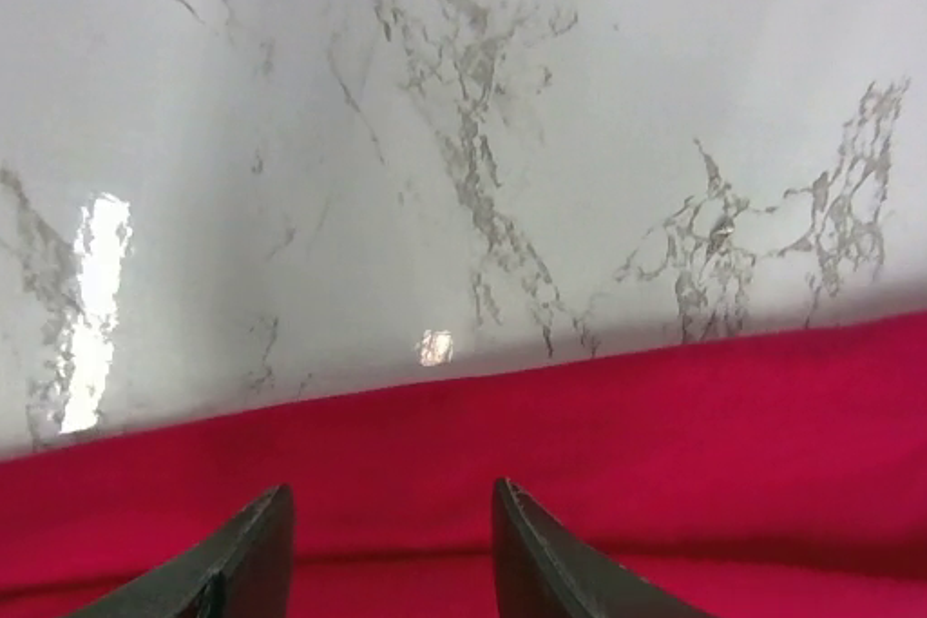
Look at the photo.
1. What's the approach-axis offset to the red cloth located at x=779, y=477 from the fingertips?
The forward distance from the fingertips along the gripper's axis to the red cloth located at x=779, y=477 is 3.1 centimeters.
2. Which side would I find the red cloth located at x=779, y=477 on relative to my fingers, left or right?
In this image, the red cloth located at x=779, y=477 sits on the gripper's right.
